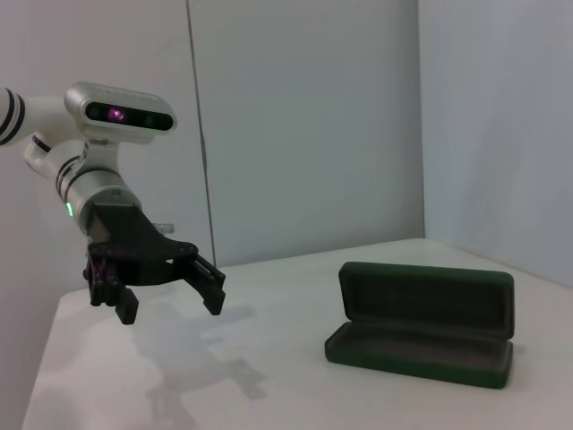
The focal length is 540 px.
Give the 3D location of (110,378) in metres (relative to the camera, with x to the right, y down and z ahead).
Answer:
(-0.165, 0.147, 0.495)

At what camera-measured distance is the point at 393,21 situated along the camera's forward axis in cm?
88.8

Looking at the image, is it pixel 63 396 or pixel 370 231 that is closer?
pixel 63 396

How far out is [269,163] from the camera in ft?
2.79

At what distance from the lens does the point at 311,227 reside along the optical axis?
894 millimetres

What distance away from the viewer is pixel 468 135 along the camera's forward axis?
802 mm

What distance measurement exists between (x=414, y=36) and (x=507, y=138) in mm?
278

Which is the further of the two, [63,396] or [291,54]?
[291,54]

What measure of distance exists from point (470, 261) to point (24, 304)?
0.64 meters

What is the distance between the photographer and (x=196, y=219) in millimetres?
822

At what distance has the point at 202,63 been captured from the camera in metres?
0.79

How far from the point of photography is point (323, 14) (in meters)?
0.84

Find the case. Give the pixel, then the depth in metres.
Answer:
(421,327), 0.528 metres

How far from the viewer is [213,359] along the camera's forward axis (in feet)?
1.70

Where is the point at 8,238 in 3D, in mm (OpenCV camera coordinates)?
(-383, 30, 739)

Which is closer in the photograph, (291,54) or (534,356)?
(534,356)

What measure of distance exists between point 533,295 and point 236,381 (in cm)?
37.8

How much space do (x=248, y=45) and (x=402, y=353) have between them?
0.52 m
